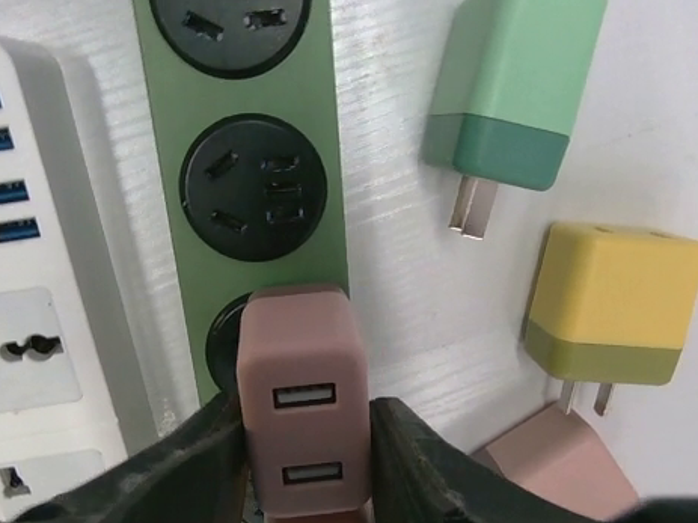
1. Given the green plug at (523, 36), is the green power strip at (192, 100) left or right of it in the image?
Left
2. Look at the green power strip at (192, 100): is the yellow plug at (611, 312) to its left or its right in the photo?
Right
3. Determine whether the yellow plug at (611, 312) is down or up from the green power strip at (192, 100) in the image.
Down
